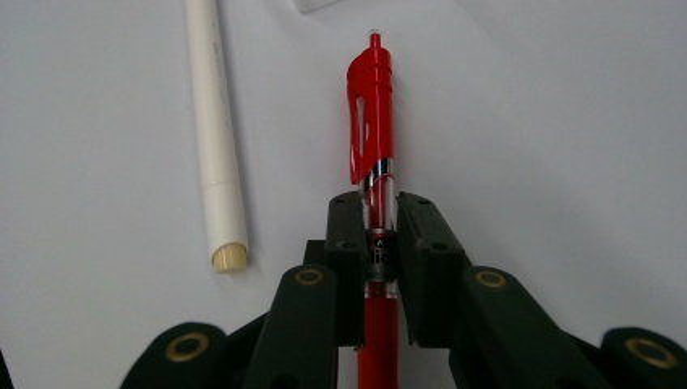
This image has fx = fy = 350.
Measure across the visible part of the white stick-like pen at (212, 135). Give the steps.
Physical size ≈ 1.2 cm
Edges: (198, 137), (231, 133)
Size in the image = √((231 − 198)² + (137 − 133)²) = 33 px
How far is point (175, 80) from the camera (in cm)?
14.4
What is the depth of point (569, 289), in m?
0.11
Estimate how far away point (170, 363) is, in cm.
5.2
